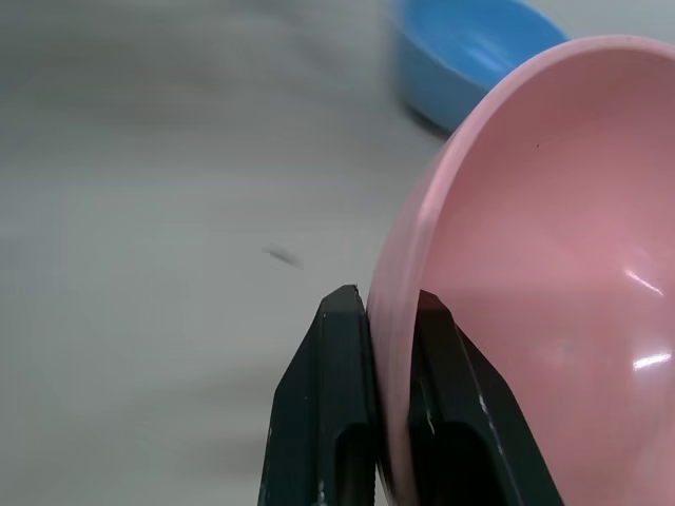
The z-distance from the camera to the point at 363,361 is 6.4 cm.
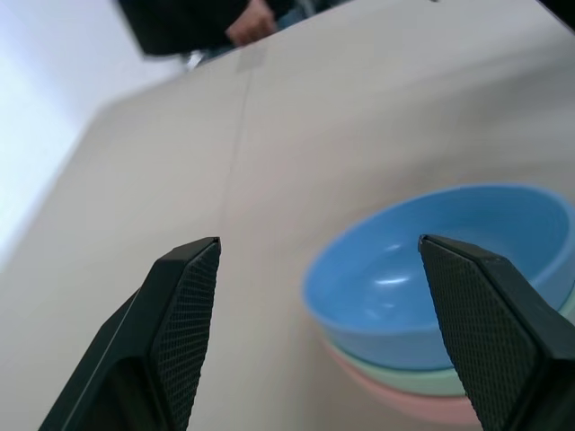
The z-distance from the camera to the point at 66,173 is 69.4 cm.
